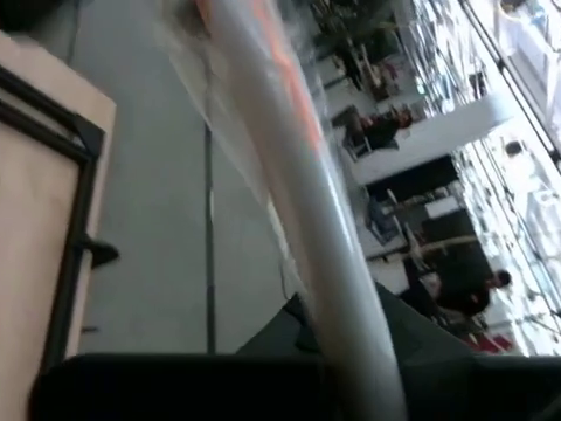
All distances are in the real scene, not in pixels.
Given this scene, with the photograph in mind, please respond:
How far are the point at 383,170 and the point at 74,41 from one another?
3937 mm

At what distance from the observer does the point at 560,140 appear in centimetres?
384.4

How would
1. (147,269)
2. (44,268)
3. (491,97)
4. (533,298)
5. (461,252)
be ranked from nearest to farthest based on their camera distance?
(44,268)
(147,269)
(461,252)
(533,298)
(491,97)

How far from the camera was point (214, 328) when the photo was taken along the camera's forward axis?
2213 millimetres

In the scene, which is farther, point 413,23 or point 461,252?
point 413,23

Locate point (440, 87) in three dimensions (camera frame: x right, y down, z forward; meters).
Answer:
(2.052, -1.582, 4.745)

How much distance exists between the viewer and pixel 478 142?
4.512m

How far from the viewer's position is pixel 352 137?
5247mm

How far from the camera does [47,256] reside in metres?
0.534

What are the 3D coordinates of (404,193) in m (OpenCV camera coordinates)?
(1.652, -0.223, 4.929)

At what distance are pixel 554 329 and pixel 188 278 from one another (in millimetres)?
3910

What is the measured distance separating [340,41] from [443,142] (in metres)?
1.845

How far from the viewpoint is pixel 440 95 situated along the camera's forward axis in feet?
15.557

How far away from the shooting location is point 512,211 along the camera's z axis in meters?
4.245

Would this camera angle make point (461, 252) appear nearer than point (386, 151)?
Yes

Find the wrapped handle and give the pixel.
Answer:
(299, 200)

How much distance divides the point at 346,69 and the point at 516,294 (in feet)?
11.242

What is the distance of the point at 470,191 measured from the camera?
4.515 m
